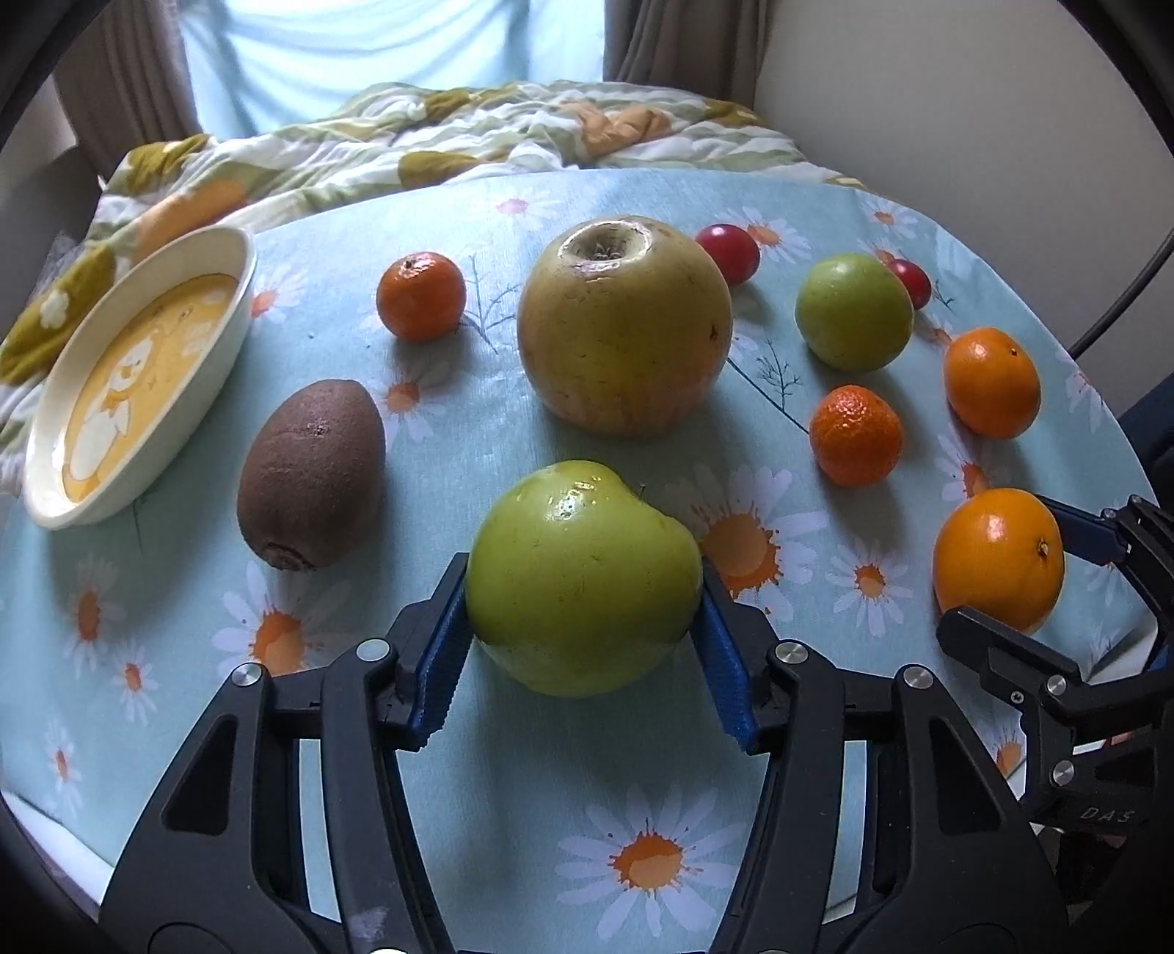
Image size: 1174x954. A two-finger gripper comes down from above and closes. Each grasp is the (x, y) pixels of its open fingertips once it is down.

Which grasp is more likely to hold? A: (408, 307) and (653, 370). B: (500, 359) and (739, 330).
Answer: B

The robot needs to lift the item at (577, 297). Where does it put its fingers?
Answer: [[514, 287], [751, 387]]

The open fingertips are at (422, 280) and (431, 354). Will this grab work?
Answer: Yes

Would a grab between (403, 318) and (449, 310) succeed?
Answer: No

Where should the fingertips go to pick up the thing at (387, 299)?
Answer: [[369, 324], [486, 305]]

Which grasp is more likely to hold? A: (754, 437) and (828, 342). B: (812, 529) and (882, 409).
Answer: B

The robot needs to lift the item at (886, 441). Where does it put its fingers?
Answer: [[781, 404], [900, 494]]

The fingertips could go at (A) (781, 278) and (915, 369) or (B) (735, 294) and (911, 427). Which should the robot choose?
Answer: A

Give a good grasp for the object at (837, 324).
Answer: [[774, 274], [919, 382]]

